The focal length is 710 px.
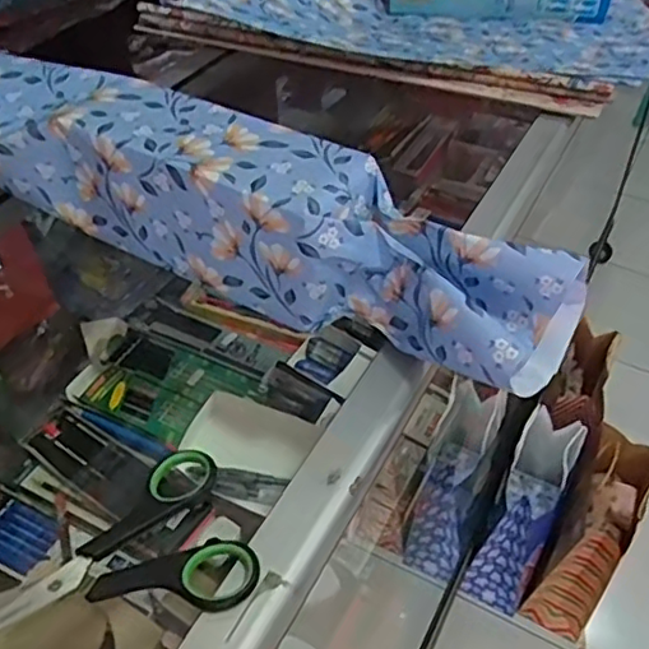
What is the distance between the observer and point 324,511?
35.9cm

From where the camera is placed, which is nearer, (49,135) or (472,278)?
(472,278)

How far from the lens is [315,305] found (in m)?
0.417

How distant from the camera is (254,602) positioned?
0.321 m

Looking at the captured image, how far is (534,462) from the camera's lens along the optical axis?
137.7cm

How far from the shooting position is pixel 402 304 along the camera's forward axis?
0.394 meters

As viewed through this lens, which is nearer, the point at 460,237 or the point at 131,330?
the point at 460,237

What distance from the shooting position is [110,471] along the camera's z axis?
1.954 feet

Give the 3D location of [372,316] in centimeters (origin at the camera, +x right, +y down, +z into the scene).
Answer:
(2.9, -0.5, 42.1)

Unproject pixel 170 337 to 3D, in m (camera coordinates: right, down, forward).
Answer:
(-0.156, 0.012, 0.719)

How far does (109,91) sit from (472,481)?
0.972m

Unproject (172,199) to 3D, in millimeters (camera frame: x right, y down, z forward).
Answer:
(-92, -76, 428)

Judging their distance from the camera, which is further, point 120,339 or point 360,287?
point 120,339

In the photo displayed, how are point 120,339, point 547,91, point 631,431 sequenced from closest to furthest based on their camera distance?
1. point 547,91
2. point 120,339
3. point 631,431

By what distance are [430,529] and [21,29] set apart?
1100mm

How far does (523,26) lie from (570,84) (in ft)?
0.446

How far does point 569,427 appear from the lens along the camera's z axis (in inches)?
50.53

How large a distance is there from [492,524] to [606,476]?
0.720ft

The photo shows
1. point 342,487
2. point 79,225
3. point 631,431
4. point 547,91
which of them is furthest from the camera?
point 631,431

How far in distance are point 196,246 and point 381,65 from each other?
0.325 meters

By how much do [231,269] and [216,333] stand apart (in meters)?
0.290

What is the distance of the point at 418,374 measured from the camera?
41.7 centimetres

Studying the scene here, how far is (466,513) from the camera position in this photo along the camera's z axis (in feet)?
4.208
